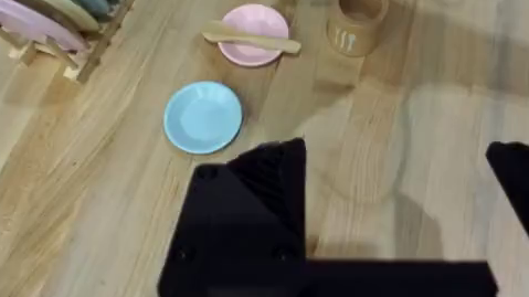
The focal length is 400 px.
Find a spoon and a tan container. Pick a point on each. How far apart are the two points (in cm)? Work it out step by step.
Spoon: pixel (218, 32), depth ≈ 43.8 cm
Tan container: pixel (360, 2), depth ≈ 42.8 cm
Offset across the image ≈ 15.7 cm
Depth offset = 43.8 − 42.8 = 1.0 cm
Straight-line distance = √(offset across the image² + depth offset²) = √(15.7² + 1.0²) = 15.7 cm
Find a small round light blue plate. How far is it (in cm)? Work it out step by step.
Pixel: (203, 108)
Edge pixels: (164, 118), (242, 118)
Size in pixels = 242 − 164 = 78 px
True size ≈ 7.9 cm
Distance from the camera = focal length × true size / size in pixels = 400 × 7.9 / 78 = 40.5 cm
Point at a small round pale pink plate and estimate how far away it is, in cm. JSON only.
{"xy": [255, 19], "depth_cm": 45.6}
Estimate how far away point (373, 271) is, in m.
0.091
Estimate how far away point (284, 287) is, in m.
0.091
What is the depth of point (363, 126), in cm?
42.0
